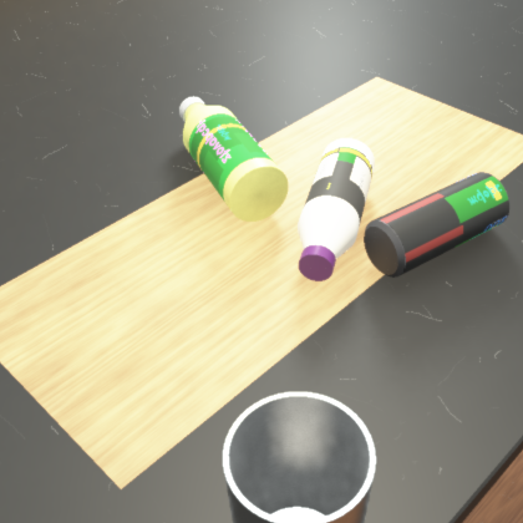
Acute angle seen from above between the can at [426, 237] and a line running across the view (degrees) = 33°
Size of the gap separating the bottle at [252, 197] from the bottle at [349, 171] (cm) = 2.1 cm
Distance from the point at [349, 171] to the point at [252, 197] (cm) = 9.3 cm
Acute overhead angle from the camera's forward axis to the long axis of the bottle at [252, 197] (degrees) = 23°
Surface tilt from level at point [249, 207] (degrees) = 90°
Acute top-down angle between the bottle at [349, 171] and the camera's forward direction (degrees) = 17°
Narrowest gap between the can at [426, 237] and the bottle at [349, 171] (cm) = 0.6 cm
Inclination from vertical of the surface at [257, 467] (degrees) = 2°
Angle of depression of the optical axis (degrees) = 42°
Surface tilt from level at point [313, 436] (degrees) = 89°
